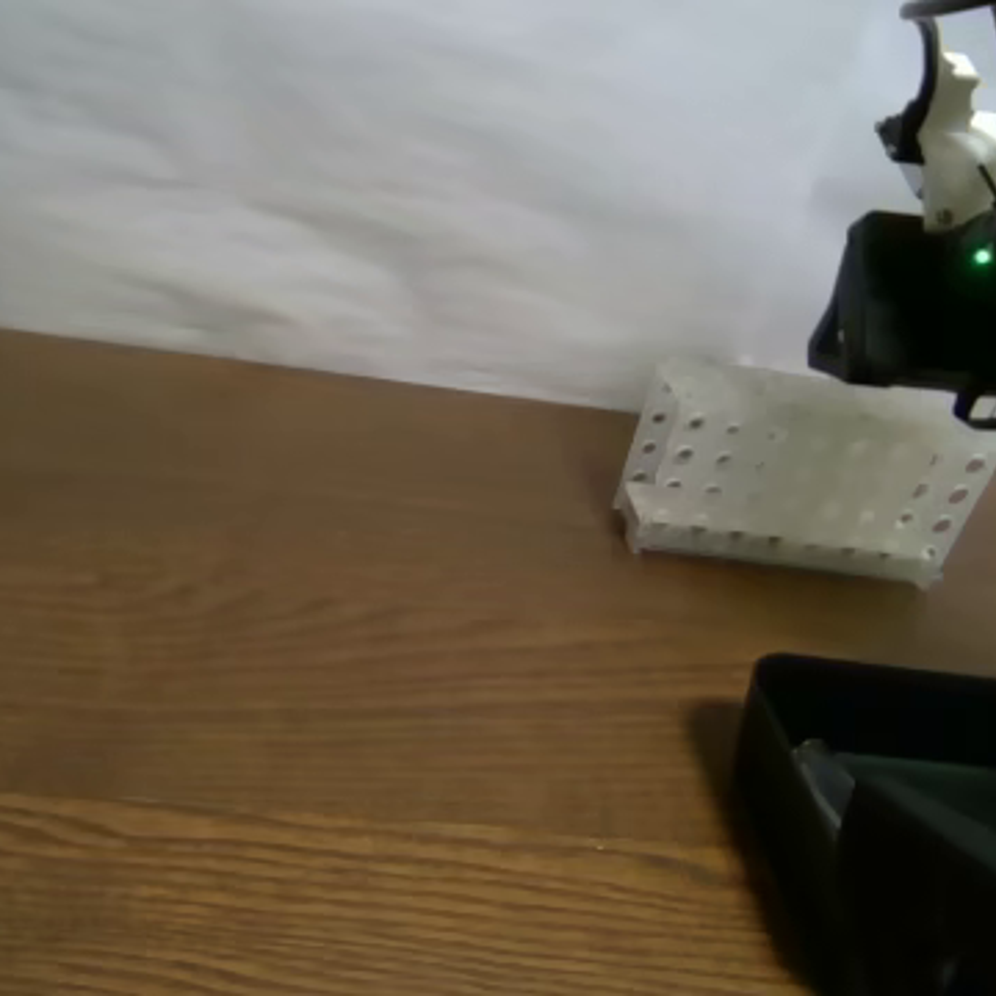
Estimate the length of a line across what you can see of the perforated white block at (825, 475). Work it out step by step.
True size ≈ 18.4 cm
Edges: (632, 451), (978, 495)
Size in pixels = √((978 - 632)² + (495 - 451)²) = 349 px
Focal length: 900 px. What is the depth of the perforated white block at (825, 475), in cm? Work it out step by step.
Depth = focal length × true size / size in pixels = 900 × 18.4 / 349 = 47.4 cm
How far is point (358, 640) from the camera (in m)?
0.390
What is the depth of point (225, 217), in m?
0.576
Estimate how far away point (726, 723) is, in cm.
38.0
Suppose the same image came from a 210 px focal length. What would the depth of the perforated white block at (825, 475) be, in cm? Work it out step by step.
Depth = focal length × true size / size in pixels = 210 × 18.4 / 349 = 11.1 cm
